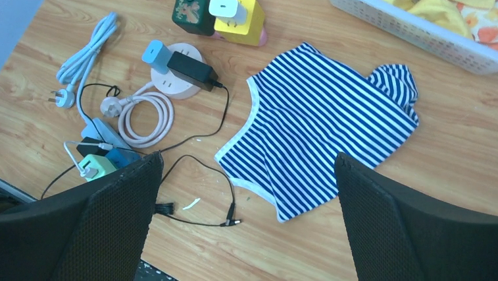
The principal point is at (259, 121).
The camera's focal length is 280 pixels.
[request] Hey, could you tell me where the black plug adapter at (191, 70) sits relative to the gripper camera? Give me x, y, z in cm, with the axes defined as x forward, y left, z up.
[reply] 44.8, 10.8, 8.1
